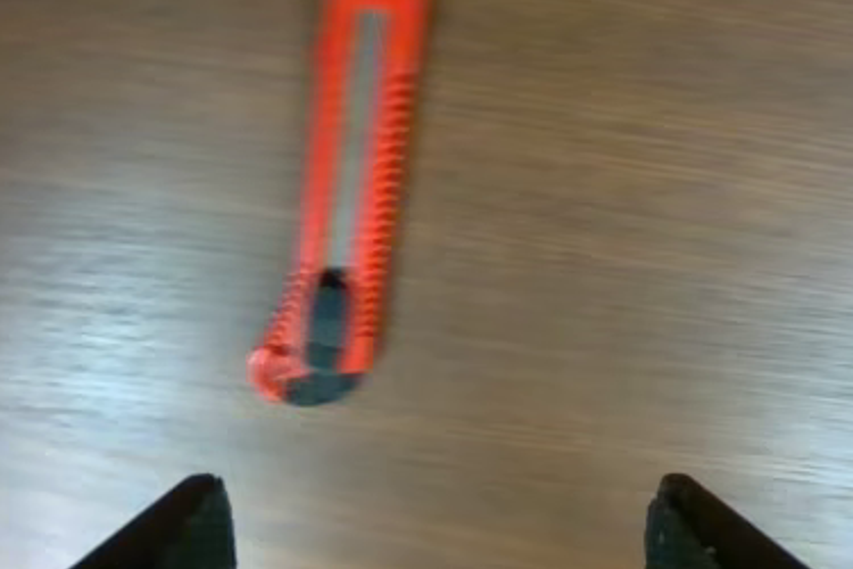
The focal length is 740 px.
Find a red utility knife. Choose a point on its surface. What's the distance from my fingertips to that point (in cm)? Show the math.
Where the fingertips would meet: pixel (439, 509), depth ≈ 9.5 cm
Red utility knife: pixel (312, 358), depth ≈ 23.2 cm
Ahead = object depth − fingertip depth = 23.2 − 9.5 = 13.7 cm
Right of the fingertips ≈ -4.1 cm
Down from the fingertips ≈ 0.1 cm
Distance = √(ahead² + right² + down²) = √(13.7² + (-4.1)² + 0.1²) = 14.3 cm
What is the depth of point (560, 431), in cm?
25.0
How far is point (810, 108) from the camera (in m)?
0.20
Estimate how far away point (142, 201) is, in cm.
22.8
